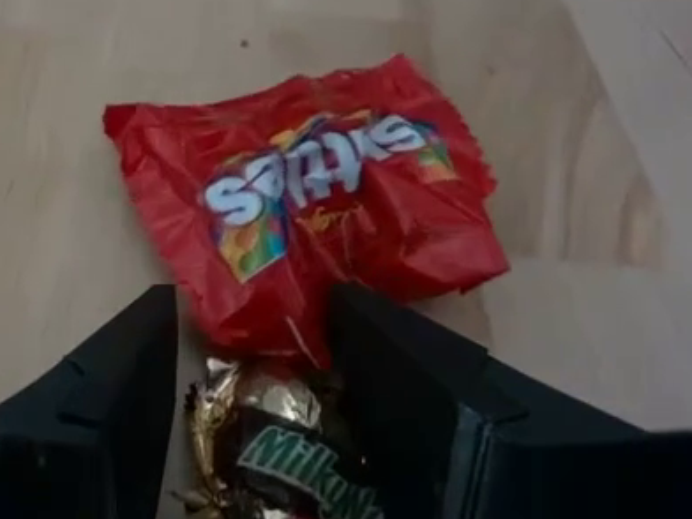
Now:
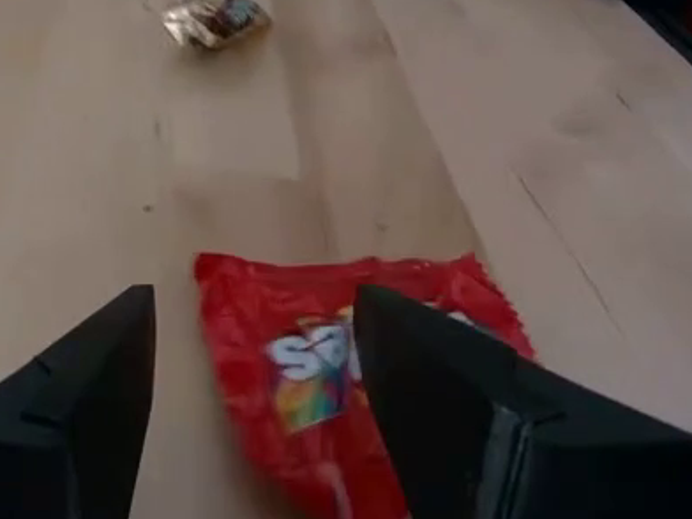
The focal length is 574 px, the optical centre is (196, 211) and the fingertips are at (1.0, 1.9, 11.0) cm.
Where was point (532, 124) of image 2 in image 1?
out of view
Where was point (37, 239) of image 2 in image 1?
[136, 68]
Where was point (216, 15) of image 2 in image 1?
out of view
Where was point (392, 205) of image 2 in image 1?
[501, 51]
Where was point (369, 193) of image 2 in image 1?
[478, 38]
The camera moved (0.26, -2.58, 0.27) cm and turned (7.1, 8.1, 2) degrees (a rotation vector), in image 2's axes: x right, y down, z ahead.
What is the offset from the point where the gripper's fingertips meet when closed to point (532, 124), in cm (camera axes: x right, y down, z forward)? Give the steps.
Match in image 1: out of view, so can't triangulate
Estimated depth ≈ 21.5 cm
Right of the camera = (x - centre x) · depth / focal length = (532 - 196) · 21.5 / 574 = 12.6 cm
Down from the camera = (y - centre y) · depth / focal length = (124 - 211) · 21.5 / 574 = -3.3 cm
From the fingertips = (right, down, depth) - fingertips = (12.6, -3.3, 21.5) - (1.0, 1.9, 11.0) = (11.6, -5.2, 10.5) cm
Between the fingers? no
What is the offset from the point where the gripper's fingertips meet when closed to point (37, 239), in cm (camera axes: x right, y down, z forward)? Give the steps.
Match in image 1: (136, 68)
Lens distortion: small
Without the rotation = (136, 68) rotated by (-7.1, -8.1, -2) degrees = (51, 143)
Disparity in y = 143 - 239 = -96 px
Pixels from centre = 143 - 211 = -68 px
Depth = (focal length · move down - pixels from centre · move ahead) / disparity = (574 · (-2.58) - (-68) · 0.27) / (-96) = (-1480.92 - (-18.36)) / (-96) = -1462.56 / (-96) = 15.2 cm
Right of the camera = (x - centre x) · depth / focal length = (37 - 196) · 15.2 / 574 = -4.2 cm
Down from the camera = (y - centre y) · depth / focal length = (239 - 211) · 15.2 / 574 = 0.7 cm
From the fingertips = (right, down, depth) - fingertips = (-4.2, 0.7, 15.2) - (1.0, 1.9, 11.0) = (-5.2, -1.2, 4.2) cm
Between the fingers? no
